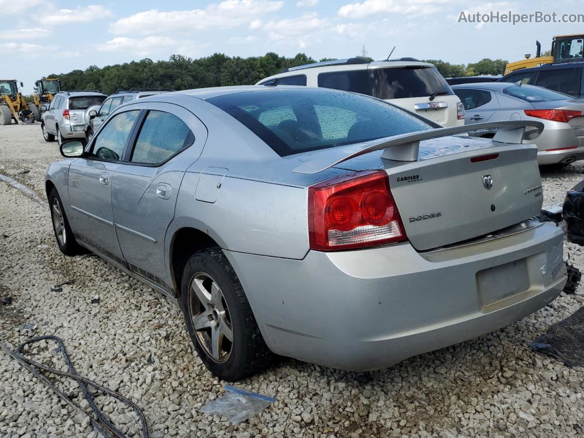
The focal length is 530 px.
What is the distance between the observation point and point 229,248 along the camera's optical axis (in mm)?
2564

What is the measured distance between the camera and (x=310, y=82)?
8102mm

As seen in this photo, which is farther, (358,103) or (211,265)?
(358,103)

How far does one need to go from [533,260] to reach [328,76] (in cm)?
581

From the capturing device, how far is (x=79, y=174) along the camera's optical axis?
4.46 m

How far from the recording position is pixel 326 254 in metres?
2.17

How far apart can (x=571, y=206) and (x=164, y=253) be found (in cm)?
367

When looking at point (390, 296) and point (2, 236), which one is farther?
point (2, 236)

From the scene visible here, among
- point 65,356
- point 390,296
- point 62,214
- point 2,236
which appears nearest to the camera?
point 390,296

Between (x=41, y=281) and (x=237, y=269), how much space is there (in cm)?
298

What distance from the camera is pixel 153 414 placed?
2.70 m

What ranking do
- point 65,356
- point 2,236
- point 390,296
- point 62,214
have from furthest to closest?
point 2,236, point 62,214, point 65,356, point 390,296

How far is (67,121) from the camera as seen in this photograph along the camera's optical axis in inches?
670

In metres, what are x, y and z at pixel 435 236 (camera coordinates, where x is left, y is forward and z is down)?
(-0.62, 2.28, 0.07)

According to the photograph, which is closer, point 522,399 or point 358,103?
point 522,399

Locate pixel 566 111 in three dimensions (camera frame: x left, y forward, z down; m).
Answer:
(-3.98, 7.67, -1.56)

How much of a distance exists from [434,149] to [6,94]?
38.4 m

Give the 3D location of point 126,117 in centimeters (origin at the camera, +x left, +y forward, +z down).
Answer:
(126, 404, -77)

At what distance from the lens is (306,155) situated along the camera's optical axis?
2.59 meters

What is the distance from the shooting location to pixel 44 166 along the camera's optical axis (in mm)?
12971

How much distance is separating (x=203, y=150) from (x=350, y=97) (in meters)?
1.15

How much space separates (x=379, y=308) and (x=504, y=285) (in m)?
0.69

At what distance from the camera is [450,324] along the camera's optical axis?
2.27 meters
